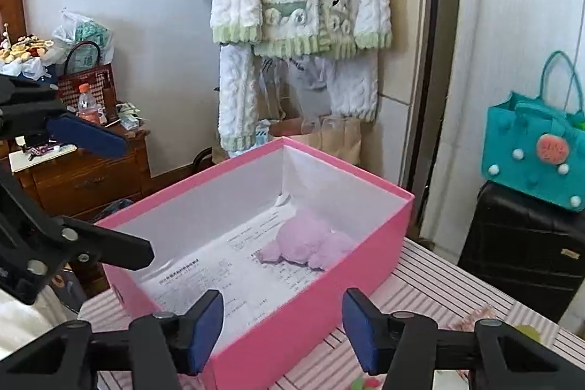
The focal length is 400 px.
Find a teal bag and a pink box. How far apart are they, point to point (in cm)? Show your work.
Teal bag: at (542, 151), depth ≈ 76.2 cm
Pink box: at (230, 201), depth ≈ 51.5 cm
Gap in the image plane ≈ 67.2 cm
Depth gap = 76.2 - 51.5 = 24.7 cm
Distance = √(gap in the image plane² + depth gap²) = √(67.2² + 24.7²) = 71.6 cm
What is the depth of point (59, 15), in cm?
114.7
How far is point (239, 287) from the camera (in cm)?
45.9
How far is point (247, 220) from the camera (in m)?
0.556
